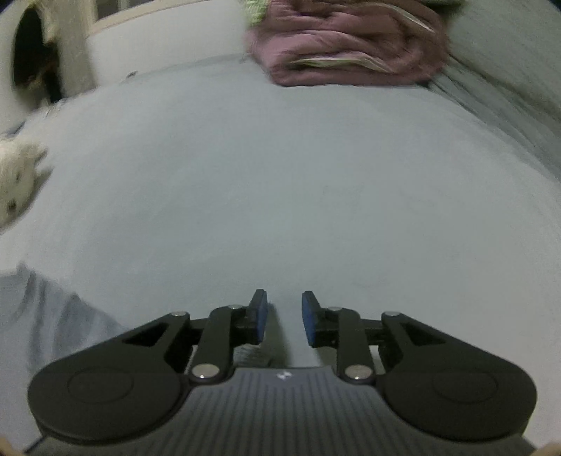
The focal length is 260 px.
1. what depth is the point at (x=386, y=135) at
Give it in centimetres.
30.5 centimetres
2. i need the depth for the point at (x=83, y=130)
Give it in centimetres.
44.4 centimetres
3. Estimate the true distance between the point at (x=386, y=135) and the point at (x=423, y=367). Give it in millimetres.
316 millimetres
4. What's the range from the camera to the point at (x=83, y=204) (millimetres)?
240 millimetres
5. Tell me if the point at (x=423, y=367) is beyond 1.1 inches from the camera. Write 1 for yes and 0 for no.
1
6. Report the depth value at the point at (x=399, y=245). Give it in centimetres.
18.1 centimetres
